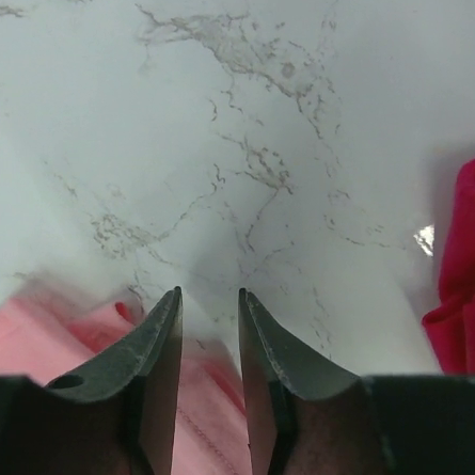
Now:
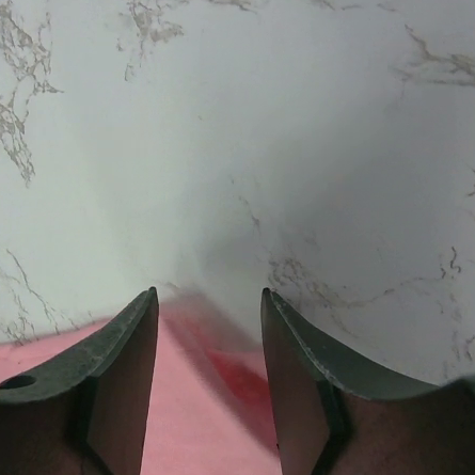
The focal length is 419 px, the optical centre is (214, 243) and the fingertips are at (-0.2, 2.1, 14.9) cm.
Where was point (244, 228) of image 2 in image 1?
[65, 200]
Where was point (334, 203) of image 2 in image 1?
[125, 156]
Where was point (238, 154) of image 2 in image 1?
[44, 138]
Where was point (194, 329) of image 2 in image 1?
[48, 307]
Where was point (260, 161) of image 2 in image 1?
[63, 139]
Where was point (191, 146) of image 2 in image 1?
[5, 142]
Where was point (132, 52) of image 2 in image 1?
out of view
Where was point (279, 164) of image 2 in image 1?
[77, 137]
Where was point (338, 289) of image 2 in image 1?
[148, 227]
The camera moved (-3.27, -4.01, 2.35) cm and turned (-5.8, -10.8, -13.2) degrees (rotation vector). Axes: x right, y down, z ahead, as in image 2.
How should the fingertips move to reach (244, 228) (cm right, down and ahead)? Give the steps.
Match in image 1: (65, 200)
Lens distortion: small
Without the rotation = (65, 200) rotated by (5.8, 10.8, 13.2) degrees = (165, 136)
Parallax in y = 136 - 228 = -92 px
Pixels from centre = 136 - 243 = -107 px
Depth = (focal length * move down - pixels from centre * move ahead) / parallax = (419 * (-4.01) - (-107) * 2.35) / (-92) = (-1680.19 - (-251.45)) / (-92) = -1428.74 / (-92) = 15.5 cm
Right of the camera = (x - centre x) * depth / focal length = (244 - 214) * 15.5 / 419 = 1.1 cm
Down from the camera = (y - centre y) * depth / focal length = (228 - 243) * 15.5 / 419 = -0.6 cm
From the fingertips = (right, down, depth) - fingertips = (1.1, -0.6, 15.5) - (-0.2, 2.1, 14.9) = (1.3, -2.7, 0.6) cm
Between the fingers? no
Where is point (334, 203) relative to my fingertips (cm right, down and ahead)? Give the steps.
Match in image 1: (125, 156)
Lens distortion: small
Without the rotation = (125, 156) rotated by (5.8, 10.8, 13.2) degrees = (231, 104)
Parallax in x = 231 - 334 = -103 px
Pixels from centre = 231 - 214 = 17 px
Depth = (focal length * move right - pixels from centre * move ahead) / parallax = (419 * (-3.27) - 17 * 2.35) / (-103) = (-1370.13 - 39.95) / (-103) = -1410.08 / (-103) = 13.7 cm
Right of the camera = (x - centre x) * depth / focal length = (334 - 214) * 13.7 / 419 = 3.9 cm
Down from the camera = (y - centre y) * depth / focal length = (203 - 243) * 13.7 / 419 = -1.3 cm
From the fingertips = (right, down, depth) - fingertips = (3.9, -1.3, 13.7) - (-0.2, 2.1, 14.9) = (4.1, -3.4, -1.2) cm
Between the fingers? no
